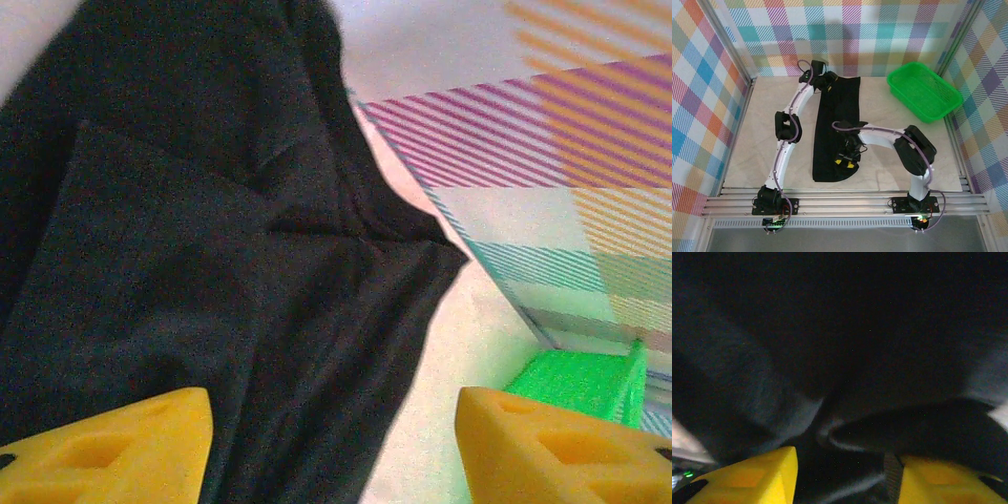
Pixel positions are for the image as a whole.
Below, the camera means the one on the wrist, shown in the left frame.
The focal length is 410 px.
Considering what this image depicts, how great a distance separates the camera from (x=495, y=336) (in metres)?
0.39

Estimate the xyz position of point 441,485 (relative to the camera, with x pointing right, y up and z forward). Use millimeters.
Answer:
(94, -196, 344)

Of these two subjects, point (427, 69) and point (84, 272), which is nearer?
point (84, 272)

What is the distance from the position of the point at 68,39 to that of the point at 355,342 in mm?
163

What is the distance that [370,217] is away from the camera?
0.695ft

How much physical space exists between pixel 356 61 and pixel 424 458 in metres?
0.28

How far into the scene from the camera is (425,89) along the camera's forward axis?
0.20 metres

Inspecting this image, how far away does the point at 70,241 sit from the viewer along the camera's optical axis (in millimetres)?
112

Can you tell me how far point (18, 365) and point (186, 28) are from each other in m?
0.11

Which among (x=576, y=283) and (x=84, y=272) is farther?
(x=576, y=283)

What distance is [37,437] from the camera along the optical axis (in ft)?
0.23

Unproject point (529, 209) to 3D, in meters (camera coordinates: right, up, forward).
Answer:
(0.129, 0.029, 0.267)

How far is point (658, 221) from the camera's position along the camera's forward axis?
228mm

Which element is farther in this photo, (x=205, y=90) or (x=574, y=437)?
(x=205, y=90)

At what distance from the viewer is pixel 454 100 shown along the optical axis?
19.7cm

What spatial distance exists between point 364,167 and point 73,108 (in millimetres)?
126

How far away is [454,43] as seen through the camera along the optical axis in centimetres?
16.6
